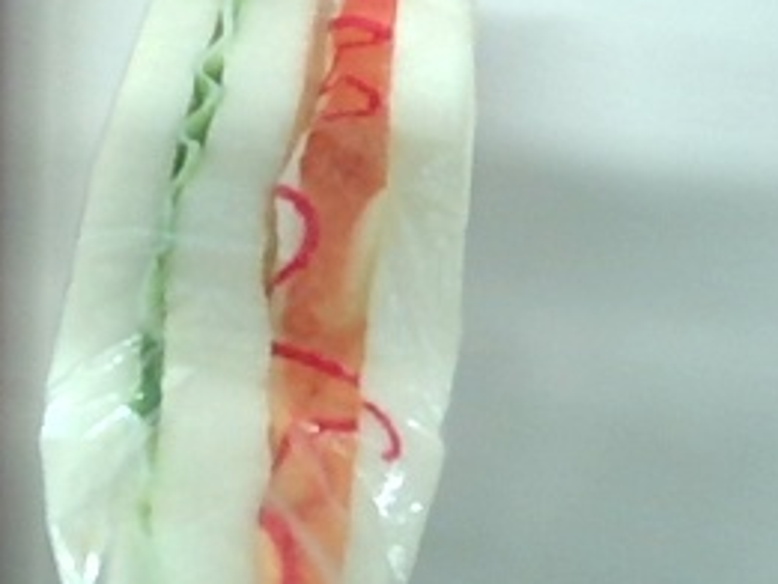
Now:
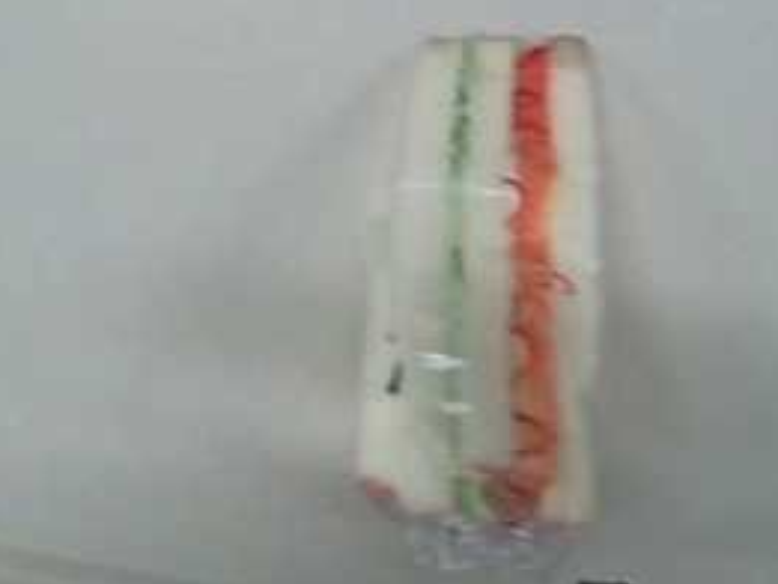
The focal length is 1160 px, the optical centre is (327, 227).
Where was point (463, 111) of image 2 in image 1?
moved
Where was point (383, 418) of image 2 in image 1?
moved
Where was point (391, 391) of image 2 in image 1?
moved
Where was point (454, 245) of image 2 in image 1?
moved
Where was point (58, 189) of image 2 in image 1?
hidden
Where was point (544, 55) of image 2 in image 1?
moved
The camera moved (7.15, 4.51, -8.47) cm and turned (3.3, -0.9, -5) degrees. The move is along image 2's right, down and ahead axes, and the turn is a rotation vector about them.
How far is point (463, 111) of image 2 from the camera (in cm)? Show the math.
Match in image 1: it moved, so can't triangulate
Depth ≈ 32.5 cm
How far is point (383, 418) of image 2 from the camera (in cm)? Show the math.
Match in image 1: it moved, so can't triangulate
Depth ≈ 31.6 cm
